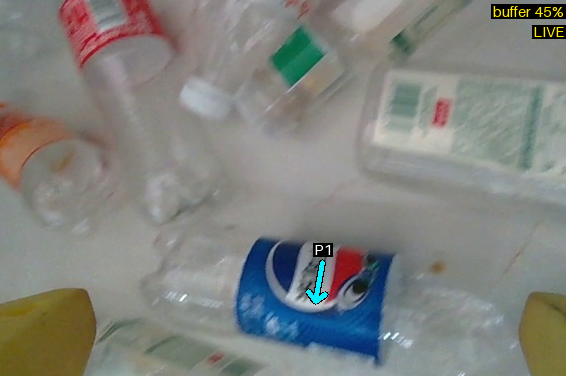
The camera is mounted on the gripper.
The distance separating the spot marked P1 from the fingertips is 12.4 centimeters.
